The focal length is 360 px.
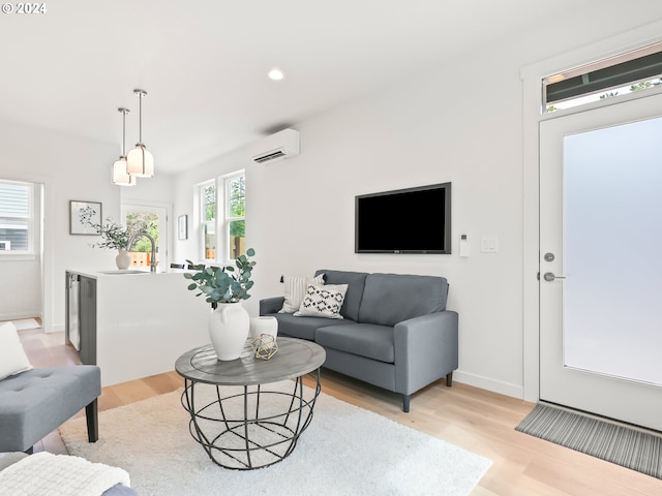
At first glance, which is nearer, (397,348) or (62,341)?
(397,348)

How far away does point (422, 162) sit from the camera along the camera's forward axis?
10.8 ft

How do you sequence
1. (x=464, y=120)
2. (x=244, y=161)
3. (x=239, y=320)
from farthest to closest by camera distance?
(x=244, y=161) → (x=464, y=120) → (x=239, y=320)

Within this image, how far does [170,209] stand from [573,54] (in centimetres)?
703

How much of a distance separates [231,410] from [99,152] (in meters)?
4.71

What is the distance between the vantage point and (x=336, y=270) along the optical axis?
404 cm

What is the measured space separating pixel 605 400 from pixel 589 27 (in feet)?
7.95

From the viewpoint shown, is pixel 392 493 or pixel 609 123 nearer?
pixel 392 493

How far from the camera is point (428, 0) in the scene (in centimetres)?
234

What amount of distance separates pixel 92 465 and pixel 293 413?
154cm

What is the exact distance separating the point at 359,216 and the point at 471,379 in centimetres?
185

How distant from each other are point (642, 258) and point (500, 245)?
841 millimetres

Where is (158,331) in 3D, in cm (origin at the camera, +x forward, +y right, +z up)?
(326, -154, -75)

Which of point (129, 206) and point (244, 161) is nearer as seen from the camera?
point (244, 161)

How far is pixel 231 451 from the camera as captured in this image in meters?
1.91

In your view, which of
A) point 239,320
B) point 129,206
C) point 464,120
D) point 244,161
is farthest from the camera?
point 129,206

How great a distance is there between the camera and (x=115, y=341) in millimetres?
3000

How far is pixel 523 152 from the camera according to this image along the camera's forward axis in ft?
8.73

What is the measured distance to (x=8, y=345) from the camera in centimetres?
184

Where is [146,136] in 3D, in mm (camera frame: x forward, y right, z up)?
(5141, -2613, 1574)

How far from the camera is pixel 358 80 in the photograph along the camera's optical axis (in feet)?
11.3

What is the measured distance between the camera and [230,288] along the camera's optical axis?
76.7 inches

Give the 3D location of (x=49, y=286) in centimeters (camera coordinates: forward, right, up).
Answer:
(487, -378, -52)
